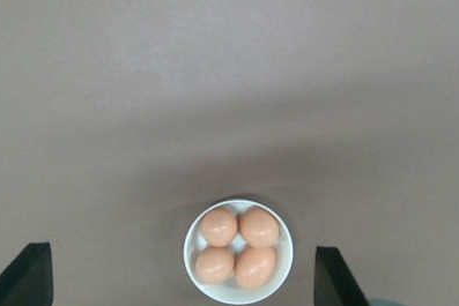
Q: What's the camera depth reading for the bowl at column 228, row 292?
A: 51 centimeters
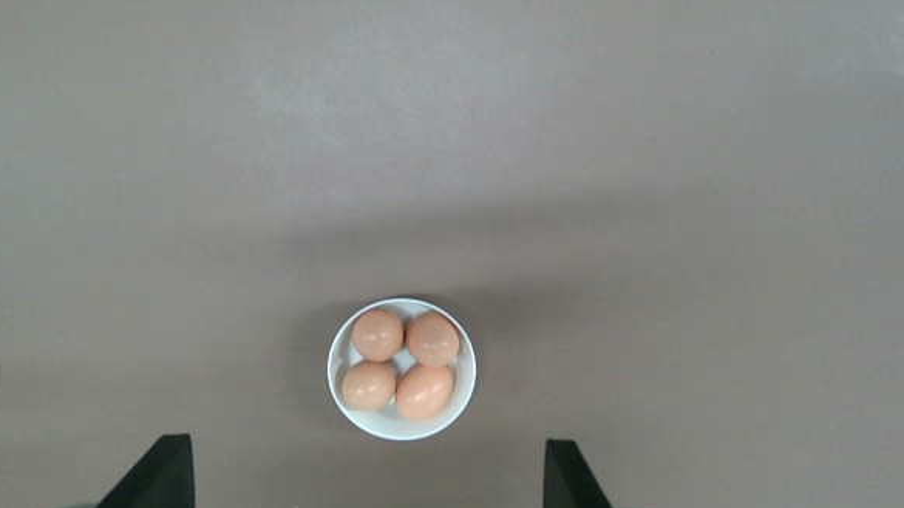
Q: What's the camera depth reading for the egg at column 425, row 389?
A: 48 centimeters
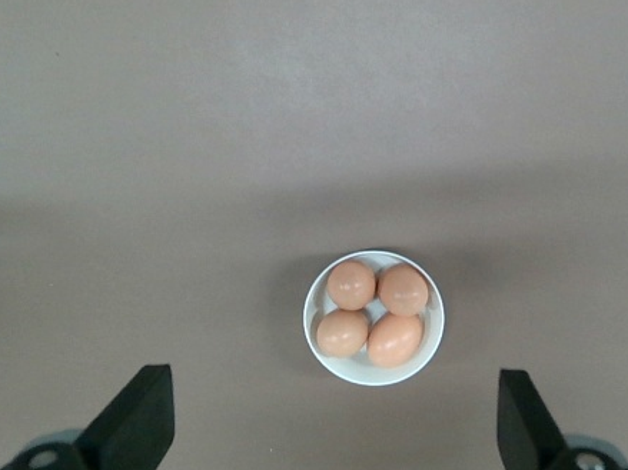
Q: What's the camera depth reading for the egg at column 396, row 335?
A: 47 centimeters
